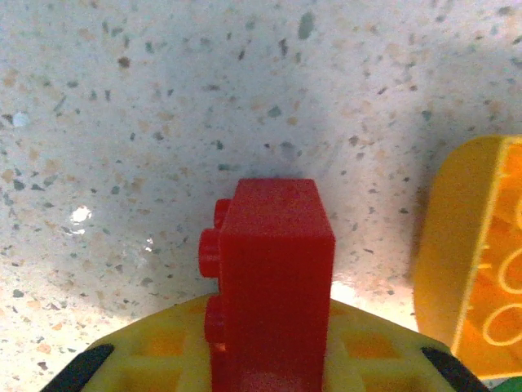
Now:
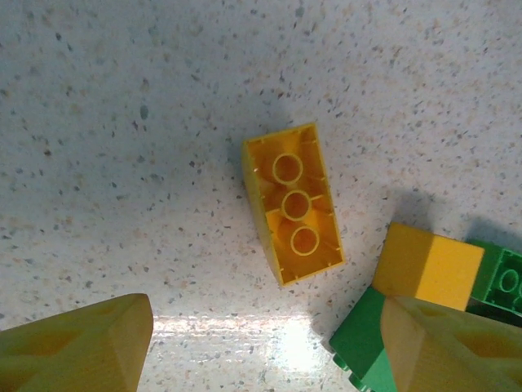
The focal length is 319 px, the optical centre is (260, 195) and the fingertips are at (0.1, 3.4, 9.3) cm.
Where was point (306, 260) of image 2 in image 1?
[493, 352]
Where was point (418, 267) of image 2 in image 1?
out of view
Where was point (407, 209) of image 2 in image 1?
out of view
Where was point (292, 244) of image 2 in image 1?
[486, 325]
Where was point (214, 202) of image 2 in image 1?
[364, 209]
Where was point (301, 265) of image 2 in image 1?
[481, 358]
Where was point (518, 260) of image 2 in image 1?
out of view
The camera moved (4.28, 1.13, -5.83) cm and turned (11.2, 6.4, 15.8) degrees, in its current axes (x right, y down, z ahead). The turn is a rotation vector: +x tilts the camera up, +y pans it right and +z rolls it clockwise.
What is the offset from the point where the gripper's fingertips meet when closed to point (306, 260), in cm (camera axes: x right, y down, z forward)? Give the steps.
In image 1: (493, 352)
Lens distortion: small
Without the rotation = (493, 352) rotated by (-11.2, -6.4, -15.8) degrees = (504, 351)
Disparity in x = 504 − 306 = 198 px
Pixels from centre = 504 − 260 = 244 px
Depth = (focal length × move right − pixels from centre × move ahead) / disparity = (319 × 4.28 − 244 × (-5.83)) / 198 = (1365.32 − (-1422.52)) / 198 = 2787.84 / 198 = 14.1 cm
Right of the camera = (x − centre x) × depth / focal length = (306 − 260) × 14.1 / 319 = 2.0 cm
Down from the camera = (y − centre y) × depth / focal length = (260 − 195) × 14.1 / 319 = 2.9 cm
Offset = (right, down, depth) − fingertips = (2.0, 2.9, 14.1) − (0.1, 3.4, 9.3) = (1.9, -0.5, 4.8) cm
Between the fingers? no
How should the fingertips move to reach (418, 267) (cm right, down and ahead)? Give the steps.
In image 1: out of view, so can't triangulate
Estimated depth ≈ 14.8 cm
Right of the camera = (x − centre x) × depth / focal length = (418 − 260) × 14.8 / 319 = 7.3 cm
Down from the camera = (y − centre y) × depth / focal length = (267 − 195) × 14.8 / 319 = 3.3 cm
Offset = (right, down, depth) − fingertips = (7.3, 3.3, 14.8) − (0.1, 3.4, 9.3) = (7.2, -0.1, 5.5) cm
Between the fingers? no
